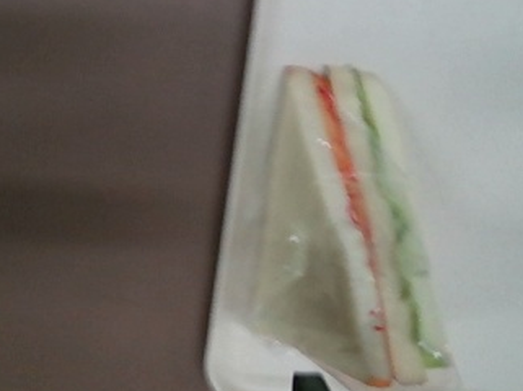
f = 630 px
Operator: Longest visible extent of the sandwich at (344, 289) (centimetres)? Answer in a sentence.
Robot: The estimated length of the sandwich at (344, 289) is 15.1 cm.
